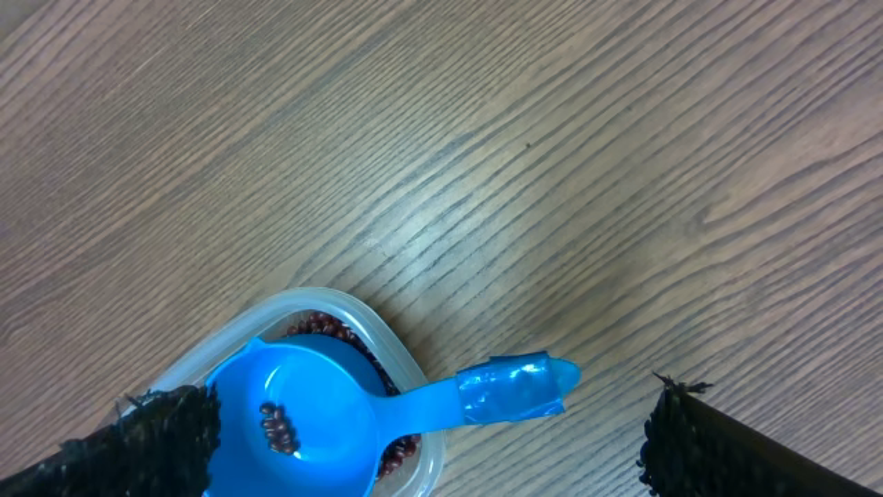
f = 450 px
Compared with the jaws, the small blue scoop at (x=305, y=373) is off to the left.
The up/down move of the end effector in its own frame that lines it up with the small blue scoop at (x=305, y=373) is 0.086 m down.
